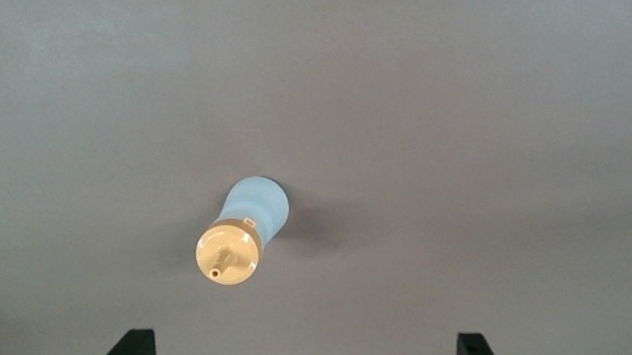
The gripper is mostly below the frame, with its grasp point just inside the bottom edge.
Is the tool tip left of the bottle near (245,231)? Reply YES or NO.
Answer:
NO
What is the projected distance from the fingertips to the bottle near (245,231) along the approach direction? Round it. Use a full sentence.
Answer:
In the gripper's forward direction, the gap from the tips to the bottle near (245,231) measures 26 cm.
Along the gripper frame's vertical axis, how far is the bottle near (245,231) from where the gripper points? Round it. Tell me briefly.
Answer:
Move 3 cm down.
